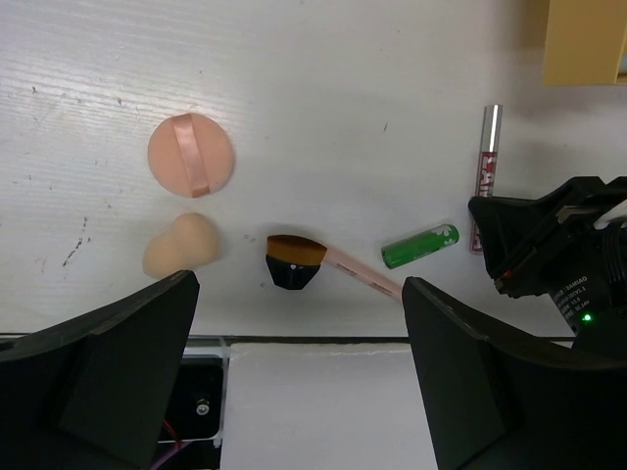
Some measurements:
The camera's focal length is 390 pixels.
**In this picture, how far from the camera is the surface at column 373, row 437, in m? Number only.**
0.372

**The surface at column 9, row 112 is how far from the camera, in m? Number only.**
0.247

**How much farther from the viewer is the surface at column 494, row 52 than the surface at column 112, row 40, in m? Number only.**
0.069

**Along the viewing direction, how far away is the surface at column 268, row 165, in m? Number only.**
0.296

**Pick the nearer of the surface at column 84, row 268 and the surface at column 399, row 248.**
surface at column 84, row 268

